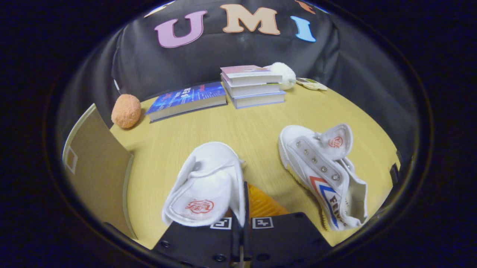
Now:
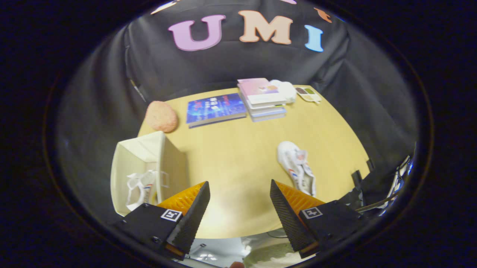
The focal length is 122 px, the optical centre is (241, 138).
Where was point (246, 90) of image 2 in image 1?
[228, 72]
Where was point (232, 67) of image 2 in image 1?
[218, 62]
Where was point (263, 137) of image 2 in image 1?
[251, 126]
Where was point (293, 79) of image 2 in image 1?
hidden
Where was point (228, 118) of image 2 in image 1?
[201, 106]
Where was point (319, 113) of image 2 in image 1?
[329, 100]
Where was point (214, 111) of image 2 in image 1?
[182, 98]
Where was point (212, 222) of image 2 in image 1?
out of view
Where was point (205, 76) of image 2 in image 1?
[187, 73]
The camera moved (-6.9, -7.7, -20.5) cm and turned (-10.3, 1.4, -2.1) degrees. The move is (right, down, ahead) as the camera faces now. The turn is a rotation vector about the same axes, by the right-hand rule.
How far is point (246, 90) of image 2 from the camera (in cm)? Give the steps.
Match in image 1: (228, 72)
Lens distortion: too large to triangulate
Estimated depth ≈ 51.6 cm
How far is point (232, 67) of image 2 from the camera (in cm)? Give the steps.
Match in image 1: (218, 62)
Lens distortion: too large to triangulate
Estimated depth ≈ 65.4 cm
